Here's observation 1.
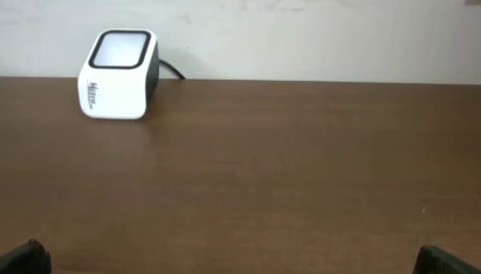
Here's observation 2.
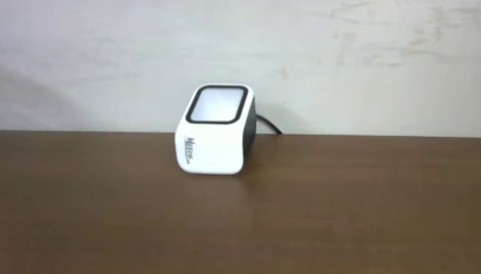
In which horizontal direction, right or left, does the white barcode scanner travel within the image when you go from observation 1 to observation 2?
right
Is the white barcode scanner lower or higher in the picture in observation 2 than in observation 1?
lower
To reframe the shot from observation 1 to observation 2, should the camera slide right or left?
left
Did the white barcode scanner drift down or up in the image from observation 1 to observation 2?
down
